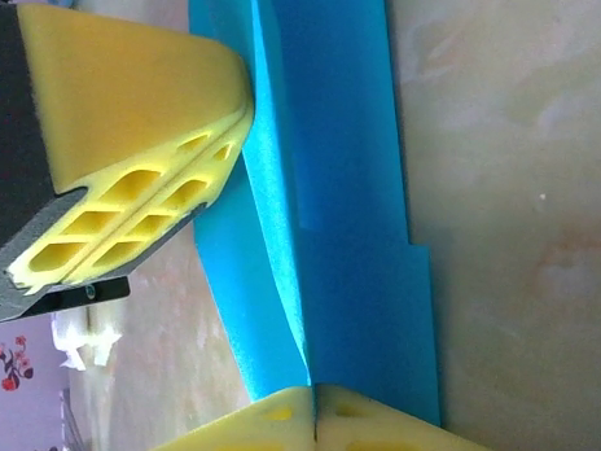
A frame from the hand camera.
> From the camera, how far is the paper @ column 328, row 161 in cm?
Roughly 9.5 cm.
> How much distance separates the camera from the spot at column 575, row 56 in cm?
Roughly 6.0 cm.
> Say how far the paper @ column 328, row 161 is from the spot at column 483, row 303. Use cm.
Roughly 3.8 cm.
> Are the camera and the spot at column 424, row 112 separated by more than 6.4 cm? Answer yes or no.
Yes.
